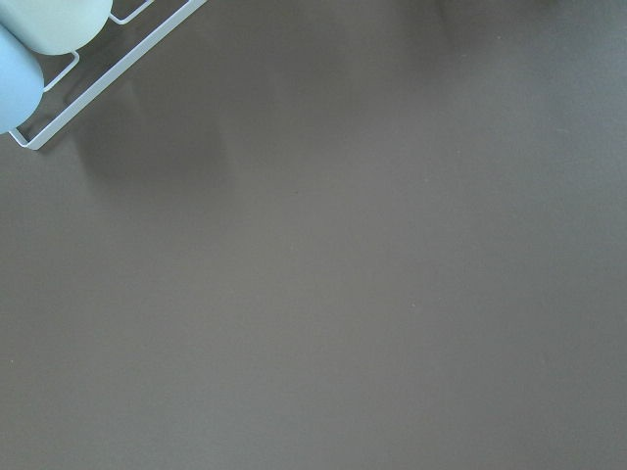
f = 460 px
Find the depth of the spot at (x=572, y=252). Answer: 37.0 cm
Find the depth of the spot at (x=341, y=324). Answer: 37.7 cm
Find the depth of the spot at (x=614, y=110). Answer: 36.8 cm
